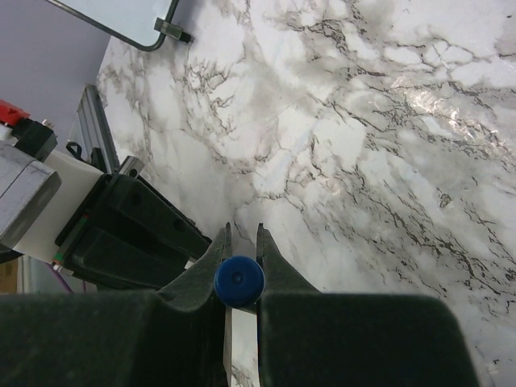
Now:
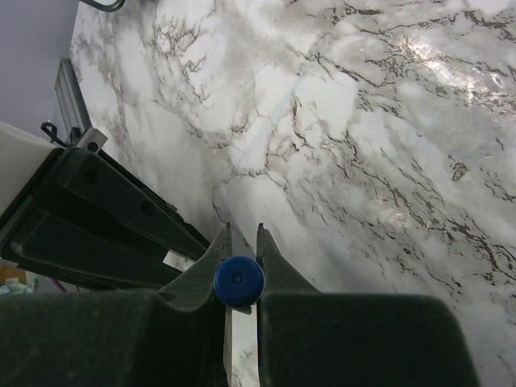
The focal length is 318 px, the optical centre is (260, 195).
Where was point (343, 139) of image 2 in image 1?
[353, 171]
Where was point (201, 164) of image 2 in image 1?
[224, 186]
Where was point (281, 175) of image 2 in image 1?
[299, 199]
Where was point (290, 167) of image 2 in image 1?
[307, 192]
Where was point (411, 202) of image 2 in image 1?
[408, 224]
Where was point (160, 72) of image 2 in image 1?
[189, 105]
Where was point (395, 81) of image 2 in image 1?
[396, 129]
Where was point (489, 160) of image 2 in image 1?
[467, 193]
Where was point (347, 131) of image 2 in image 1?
[357, 165]
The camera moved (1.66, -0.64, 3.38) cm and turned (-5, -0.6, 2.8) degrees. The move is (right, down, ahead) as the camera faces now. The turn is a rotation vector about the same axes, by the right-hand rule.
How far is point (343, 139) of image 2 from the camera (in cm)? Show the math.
In image 1: (353, 171)
Lens distortion: small
With the camera's turn undone = (353, 171) rotated by (5, 0.6, -2.8) degrees = (356, 138)
Shift in x = 356 − 343 = 13 px
Pixels from centre = 356 − 260 = 96 px
Depth = (focal length × move right − pixels from centre × move ahead) ÷ shift = (318 × 1.66 − 96 × 3.38) ÷ 13 = (527.88 − 324.48) ÷ 13 = 203.4 ÷ 13 = 15.6 cm
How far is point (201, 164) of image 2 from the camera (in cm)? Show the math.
In image 1: (224, 186)
Lens distortion: small
With the camera's turn undone = (224, 186) rotated by (5, 0.6, -2.8) degrees = (226, 160)
Shift in x = 226 − 201 = 25 px
Pixels from centre = 226 − 260 = -34 px
Depth = (focal length × move right − pixels from centre × move ahead) ÷ shift = (318 × 1.66 − (-34) × 3.38) ÷ 25 = (527.88 − (-114.92)) ÷ 25 = 642.8 ÷ 25 = 25.7 cm
